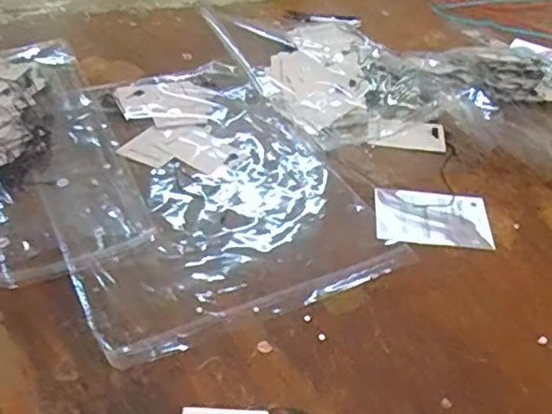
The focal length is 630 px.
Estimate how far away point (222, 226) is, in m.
0.551
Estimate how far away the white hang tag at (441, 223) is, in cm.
55.8
